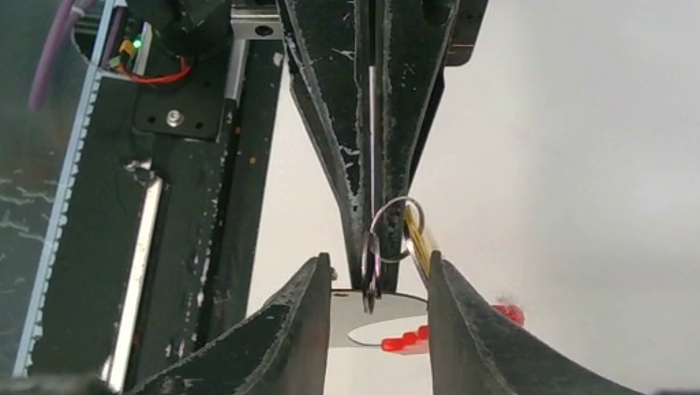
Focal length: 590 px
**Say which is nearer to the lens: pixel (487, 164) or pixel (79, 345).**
Pixel (79, 345)

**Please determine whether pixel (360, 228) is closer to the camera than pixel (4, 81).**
Yes

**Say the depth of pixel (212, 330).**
About 47.8 cm

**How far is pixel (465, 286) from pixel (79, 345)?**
About 42.0 cm

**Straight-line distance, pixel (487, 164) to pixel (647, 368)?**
About 22.7 cm

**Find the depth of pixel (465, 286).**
About 11.8 cm

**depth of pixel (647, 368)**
About 49.4 cm

